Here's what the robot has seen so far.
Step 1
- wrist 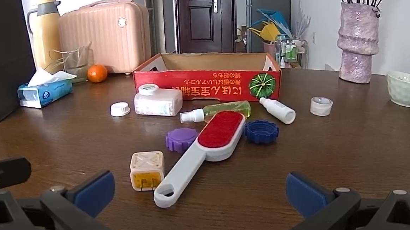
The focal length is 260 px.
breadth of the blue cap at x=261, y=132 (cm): 5.5
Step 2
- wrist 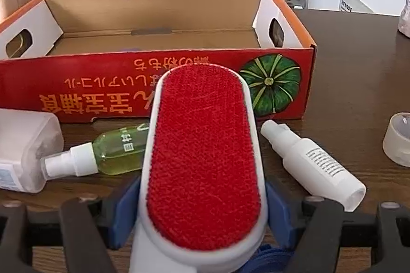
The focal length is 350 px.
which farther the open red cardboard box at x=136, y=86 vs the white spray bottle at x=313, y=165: open red cardboard box
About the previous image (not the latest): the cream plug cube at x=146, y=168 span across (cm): 4.1
